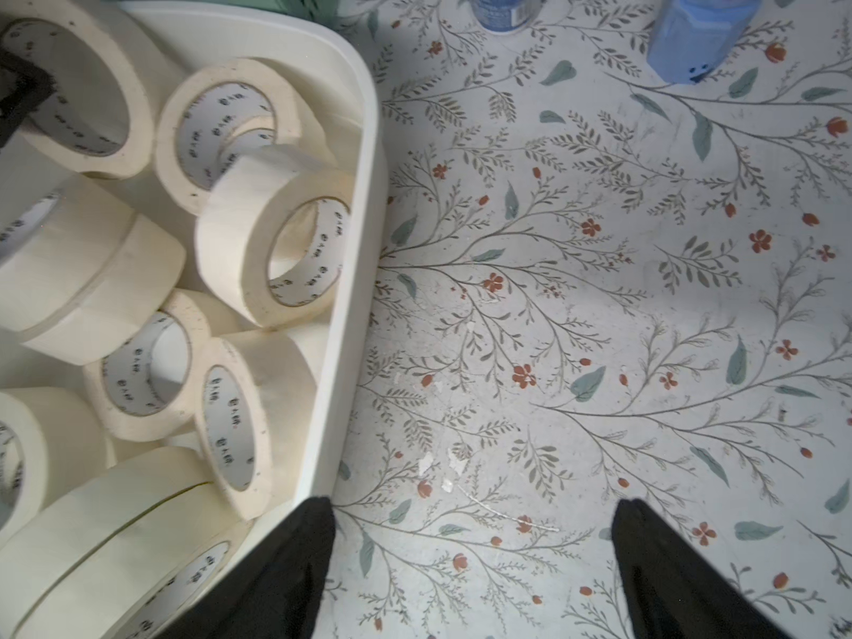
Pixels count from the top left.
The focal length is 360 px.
distance from fingertips to the topmost roll at (89, 127): 41.1cm.
distance from fingertips to the tape roll at (234, 109): 34.9cm.
